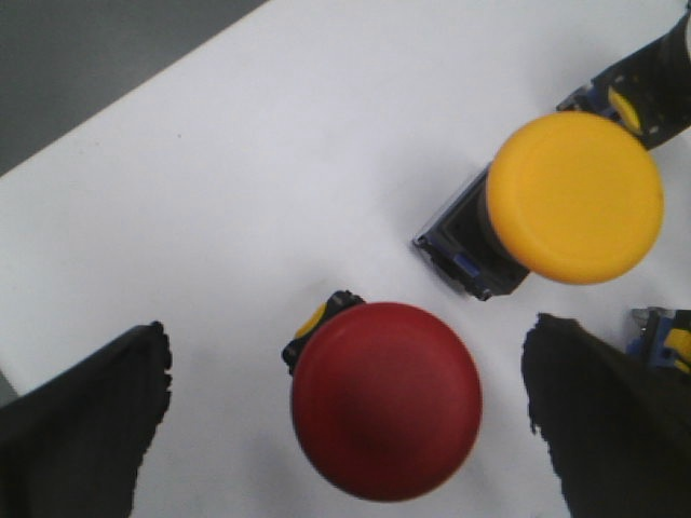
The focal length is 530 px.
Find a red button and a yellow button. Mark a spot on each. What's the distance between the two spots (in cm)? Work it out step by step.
Red button: pixel (385, 401), depth ≈ 10.3 cm
Yellow button: pixel (573, 198), depth ≈ 11.2 cm
Difference in the image plane ≈ 5.7 cm
Depth difference = 11.2 - 10.3 = 0.9 cm
Straight-line distance = √(difference in the image plane² + depth difference²) = √(5.7² + 0.9²) = 5.8 cm
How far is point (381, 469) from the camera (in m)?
0.101
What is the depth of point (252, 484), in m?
0.170
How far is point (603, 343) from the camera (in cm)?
8.8
